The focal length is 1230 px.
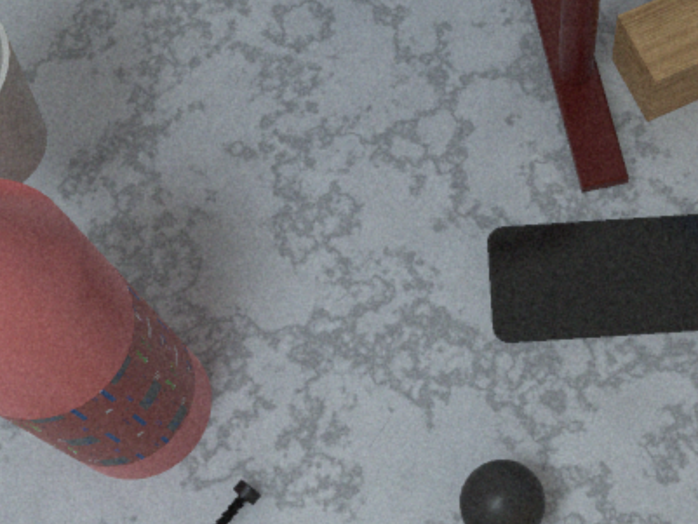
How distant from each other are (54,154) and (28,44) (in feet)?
0.28

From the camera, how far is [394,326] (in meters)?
0.75

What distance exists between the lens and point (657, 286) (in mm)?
727

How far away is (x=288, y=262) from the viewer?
0.77 meters

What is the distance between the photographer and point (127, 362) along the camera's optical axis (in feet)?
1.98

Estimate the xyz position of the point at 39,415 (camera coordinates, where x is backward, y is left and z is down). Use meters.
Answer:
(-0.588, 0.141, 0.071)

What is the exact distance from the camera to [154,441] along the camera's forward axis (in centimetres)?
68.6

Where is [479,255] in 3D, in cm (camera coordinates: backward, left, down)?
(-75.8, -8.1, -0.4)

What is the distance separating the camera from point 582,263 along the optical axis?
73.8cm

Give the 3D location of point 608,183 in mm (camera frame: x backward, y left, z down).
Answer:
(-754, -161, -49)

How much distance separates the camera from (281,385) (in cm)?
74.6

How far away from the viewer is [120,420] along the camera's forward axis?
63.5 cm

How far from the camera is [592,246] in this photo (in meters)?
0.74
